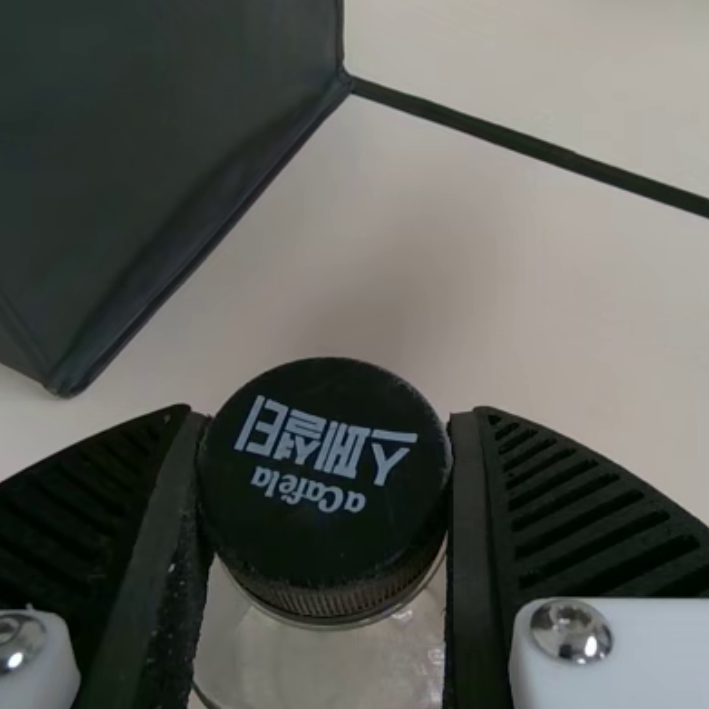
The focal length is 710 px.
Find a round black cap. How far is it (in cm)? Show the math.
Location: (327, 461)
Edge pixels: (311, 619), (333, 359)
Size in pixels = √((333 − 311)² + (619 − 359)²) = 261 px
Real size ≈ 4.2 cm
Distance from the camera = focal length × real size ÷ size in pixels = 710 × 4.2 ÷ 261 = 11.4 cm
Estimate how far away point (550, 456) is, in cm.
10.8
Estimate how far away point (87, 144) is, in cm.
30.2
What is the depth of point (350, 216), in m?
0.42
